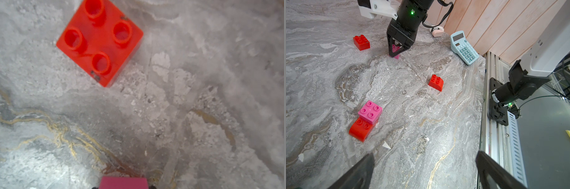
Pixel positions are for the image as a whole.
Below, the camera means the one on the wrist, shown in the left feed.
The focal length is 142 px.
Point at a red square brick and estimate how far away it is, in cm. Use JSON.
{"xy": [100, 37], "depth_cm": 7.1}
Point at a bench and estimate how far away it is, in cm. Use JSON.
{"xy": [17, 165], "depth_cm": 10.3}
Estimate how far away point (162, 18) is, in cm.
8.6
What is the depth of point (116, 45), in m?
0.07
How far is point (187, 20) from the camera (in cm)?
8.6
